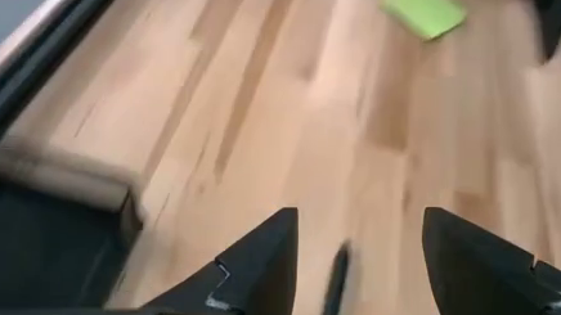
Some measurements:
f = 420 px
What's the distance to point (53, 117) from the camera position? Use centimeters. Approximately 30.7cm
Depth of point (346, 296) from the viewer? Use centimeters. Approximately 27.0cm
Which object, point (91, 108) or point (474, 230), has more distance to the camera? Point (91, 108)
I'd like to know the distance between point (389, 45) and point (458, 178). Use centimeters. Approximately 15.7cm
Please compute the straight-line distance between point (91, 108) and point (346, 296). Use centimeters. Approximately 22.3cm
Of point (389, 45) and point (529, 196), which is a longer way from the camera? Point (389, 45)
